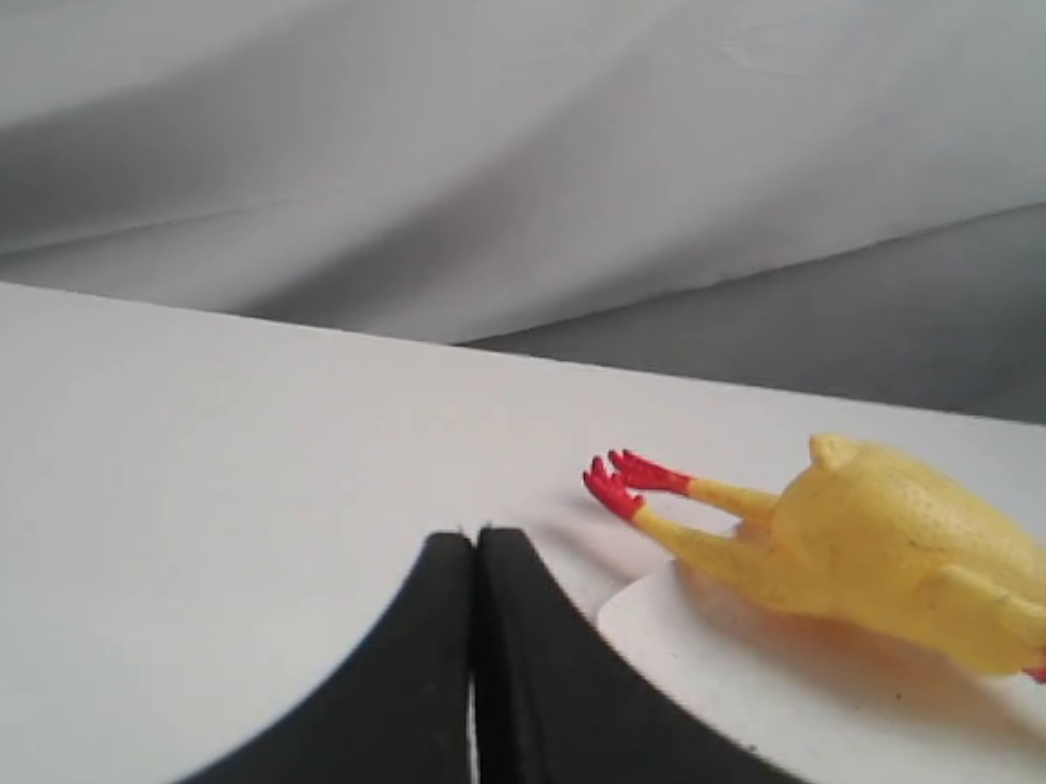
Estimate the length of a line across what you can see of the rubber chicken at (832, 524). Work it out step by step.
Actual span: about 8.3 cm
Opposite edges: (803, 617), (859, 441)
Apparent span = sqrt((859 - 803)^2 + (617 - 441)^2) = 185 px
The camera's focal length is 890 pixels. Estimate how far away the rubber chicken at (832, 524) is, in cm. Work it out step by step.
Depth = focal length * actual span / apparent span = 890 * 8.3 / 185 = 39.9 cm
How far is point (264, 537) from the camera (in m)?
0.458
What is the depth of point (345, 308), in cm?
90.2
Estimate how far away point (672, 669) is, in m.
0.395
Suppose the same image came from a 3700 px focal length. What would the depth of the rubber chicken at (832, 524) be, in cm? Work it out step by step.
Depth = focal length * actual span / apparent span = 3700 * 8.3 / 185 = 166.0 cm
